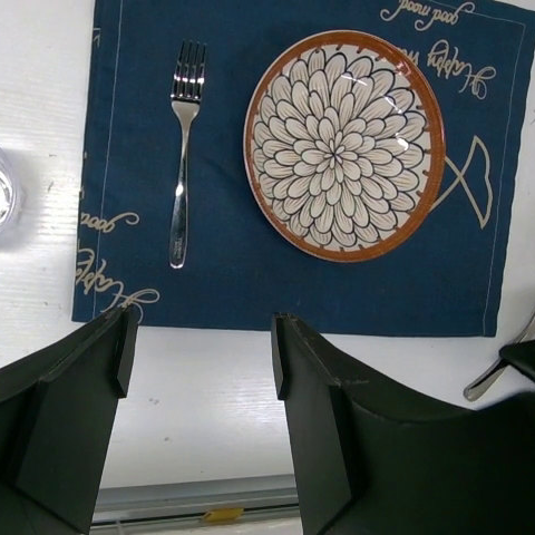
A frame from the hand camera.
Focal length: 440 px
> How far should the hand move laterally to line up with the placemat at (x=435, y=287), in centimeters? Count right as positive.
24.1
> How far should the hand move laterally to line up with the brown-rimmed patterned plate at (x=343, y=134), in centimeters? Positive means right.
12.5
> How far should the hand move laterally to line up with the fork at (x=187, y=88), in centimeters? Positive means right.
-2.4
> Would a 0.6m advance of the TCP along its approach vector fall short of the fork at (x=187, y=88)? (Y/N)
N
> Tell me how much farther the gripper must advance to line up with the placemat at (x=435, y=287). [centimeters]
21.0
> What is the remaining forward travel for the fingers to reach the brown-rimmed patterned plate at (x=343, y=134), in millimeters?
291
